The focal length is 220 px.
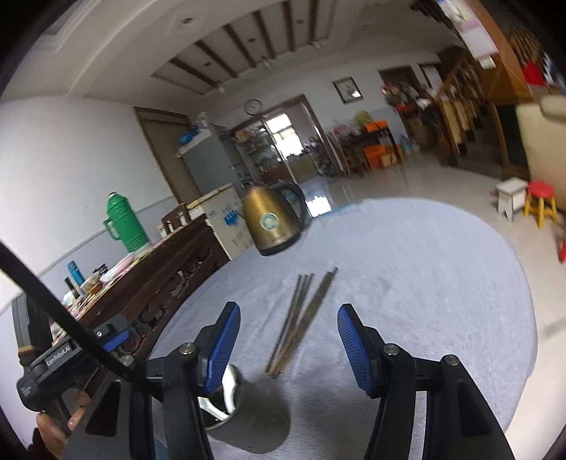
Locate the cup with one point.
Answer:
(244, 421)

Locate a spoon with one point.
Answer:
(230,383)

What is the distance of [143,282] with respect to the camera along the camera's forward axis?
0.575 m

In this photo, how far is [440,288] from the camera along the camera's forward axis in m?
0.261

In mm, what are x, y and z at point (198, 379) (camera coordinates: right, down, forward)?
(-32, 48, 64)

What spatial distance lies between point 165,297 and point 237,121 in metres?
4.366

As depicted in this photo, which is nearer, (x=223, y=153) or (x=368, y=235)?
(x=368, y=235)

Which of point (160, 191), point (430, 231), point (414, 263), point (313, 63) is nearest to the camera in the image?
point (414, 263)

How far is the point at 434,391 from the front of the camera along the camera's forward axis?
0.064m

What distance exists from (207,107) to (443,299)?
184.63 inches

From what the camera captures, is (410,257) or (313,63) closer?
(410,257)

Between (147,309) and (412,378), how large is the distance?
2.289ft

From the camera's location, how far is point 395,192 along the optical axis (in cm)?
227.5

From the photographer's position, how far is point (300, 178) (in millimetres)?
4770

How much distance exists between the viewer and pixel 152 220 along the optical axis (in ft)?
6.150

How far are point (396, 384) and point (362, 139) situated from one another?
4.084m

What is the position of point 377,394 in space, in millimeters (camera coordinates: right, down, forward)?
(40, 64, 73)

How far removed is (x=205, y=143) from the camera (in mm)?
2564

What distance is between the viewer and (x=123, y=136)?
5.393 ft
